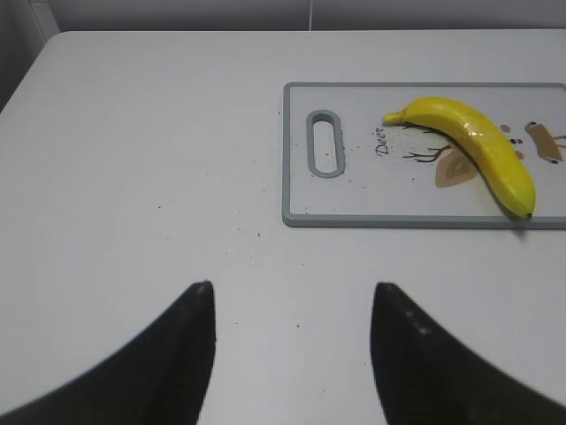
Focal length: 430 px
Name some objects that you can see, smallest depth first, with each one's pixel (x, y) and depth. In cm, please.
1. yellow banana: [509, 181], 41.2 cm
2. gray cutting board: [398, 176], 45.7 cm

